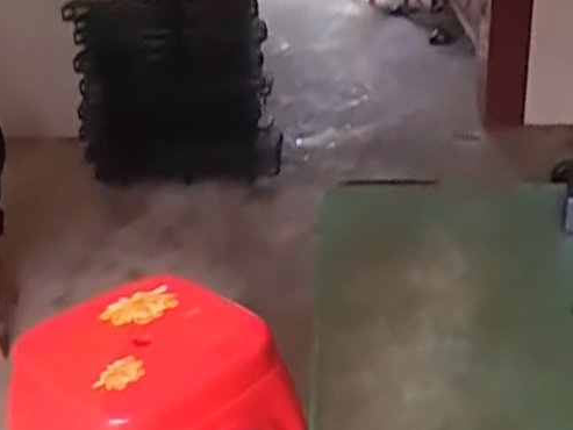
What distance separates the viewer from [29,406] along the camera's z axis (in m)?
1.100

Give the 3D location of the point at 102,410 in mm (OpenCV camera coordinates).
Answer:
(-220, 235, 1013)

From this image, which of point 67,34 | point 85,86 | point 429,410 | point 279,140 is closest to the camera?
point 429,410

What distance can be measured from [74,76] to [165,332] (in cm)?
115.9

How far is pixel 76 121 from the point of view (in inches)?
87.20

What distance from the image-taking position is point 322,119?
271.0 centimetres

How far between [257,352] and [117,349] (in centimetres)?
18.4

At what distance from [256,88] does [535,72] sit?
1011 millimetres

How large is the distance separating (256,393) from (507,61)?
6.635ft

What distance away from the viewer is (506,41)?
2.734 m

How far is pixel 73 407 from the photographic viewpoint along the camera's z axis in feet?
3.443

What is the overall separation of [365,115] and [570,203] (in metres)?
1.934

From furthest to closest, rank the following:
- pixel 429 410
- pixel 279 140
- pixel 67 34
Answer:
pixel 279 140, pixel 67 34, pixel 429 410

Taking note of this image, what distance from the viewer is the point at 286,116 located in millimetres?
2584

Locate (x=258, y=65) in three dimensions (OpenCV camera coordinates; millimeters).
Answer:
(-80, -427, 2432)

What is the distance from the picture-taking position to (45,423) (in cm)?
110.2

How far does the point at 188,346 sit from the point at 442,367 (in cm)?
37.8

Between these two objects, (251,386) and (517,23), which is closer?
(251,386)

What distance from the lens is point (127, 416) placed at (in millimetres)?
1005

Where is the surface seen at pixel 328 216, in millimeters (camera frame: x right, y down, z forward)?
(75, 3, 1530)

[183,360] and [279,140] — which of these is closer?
[183,360]

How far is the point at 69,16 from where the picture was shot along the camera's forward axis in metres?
1.892

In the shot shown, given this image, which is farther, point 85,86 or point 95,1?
point 85,86
